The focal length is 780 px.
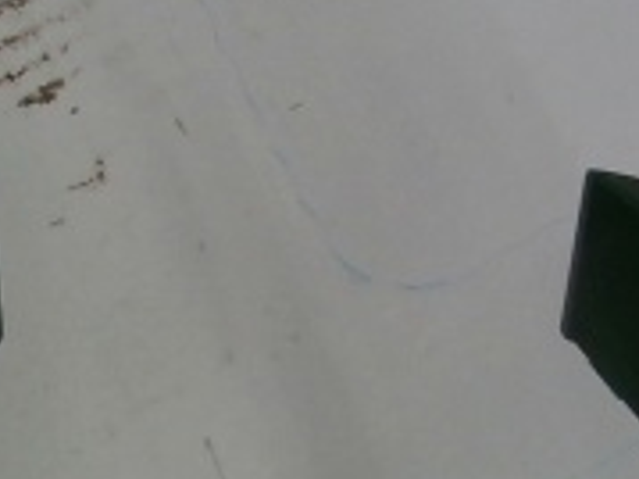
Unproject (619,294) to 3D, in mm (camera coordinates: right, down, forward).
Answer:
(36, 6, 100)

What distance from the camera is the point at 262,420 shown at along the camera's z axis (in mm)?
250

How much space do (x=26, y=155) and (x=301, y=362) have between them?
0.112 metres

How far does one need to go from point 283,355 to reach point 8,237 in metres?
0.096

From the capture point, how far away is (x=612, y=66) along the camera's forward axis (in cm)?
28.2

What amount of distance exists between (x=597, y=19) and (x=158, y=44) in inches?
6.09

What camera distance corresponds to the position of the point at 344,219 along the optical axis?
26.0 cm

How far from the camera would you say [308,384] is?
25.3 centimetres

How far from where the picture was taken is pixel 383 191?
264 mm

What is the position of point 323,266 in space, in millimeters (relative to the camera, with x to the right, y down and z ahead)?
(0, 8, 258)

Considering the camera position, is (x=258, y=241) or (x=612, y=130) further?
(x=612, y=130)

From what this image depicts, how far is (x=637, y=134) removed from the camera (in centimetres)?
28.1

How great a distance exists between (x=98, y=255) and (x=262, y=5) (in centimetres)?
10.2

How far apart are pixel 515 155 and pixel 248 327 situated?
0.353ft

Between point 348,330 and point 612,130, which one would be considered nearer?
point 348,330

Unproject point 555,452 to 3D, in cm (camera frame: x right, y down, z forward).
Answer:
(7.3, 6.7, 26.4)

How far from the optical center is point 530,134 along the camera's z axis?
27.4 centimetres

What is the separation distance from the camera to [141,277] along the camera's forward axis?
0.247 metres

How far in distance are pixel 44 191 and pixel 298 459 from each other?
0.386ft

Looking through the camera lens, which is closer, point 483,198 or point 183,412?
point 183,412

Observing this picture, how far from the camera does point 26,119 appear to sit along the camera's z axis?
246 mm
